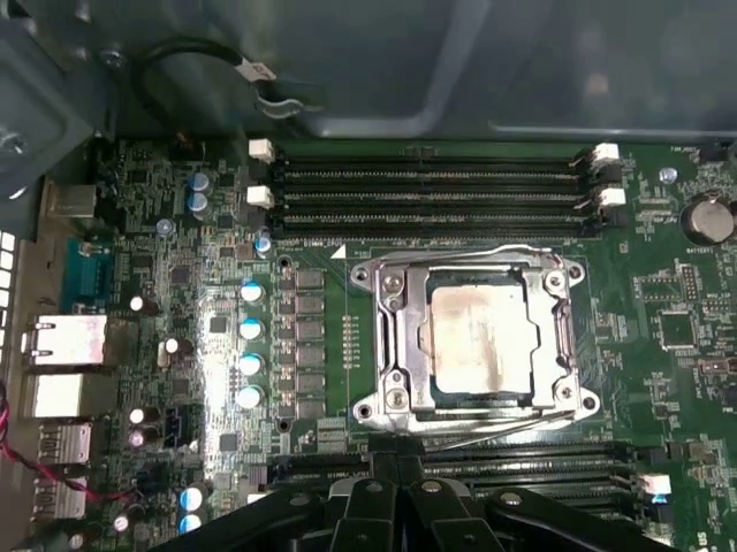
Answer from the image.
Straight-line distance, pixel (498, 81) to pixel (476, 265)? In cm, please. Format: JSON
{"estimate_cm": 7.3}
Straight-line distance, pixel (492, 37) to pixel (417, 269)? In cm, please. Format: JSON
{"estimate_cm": 8.9}
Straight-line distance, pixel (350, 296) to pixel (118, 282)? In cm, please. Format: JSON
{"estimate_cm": 9.7}
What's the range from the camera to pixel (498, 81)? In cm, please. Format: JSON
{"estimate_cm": 17.2}
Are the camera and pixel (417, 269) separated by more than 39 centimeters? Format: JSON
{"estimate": false}
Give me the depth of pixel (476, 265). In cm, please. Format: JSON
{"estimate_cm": 19.6}
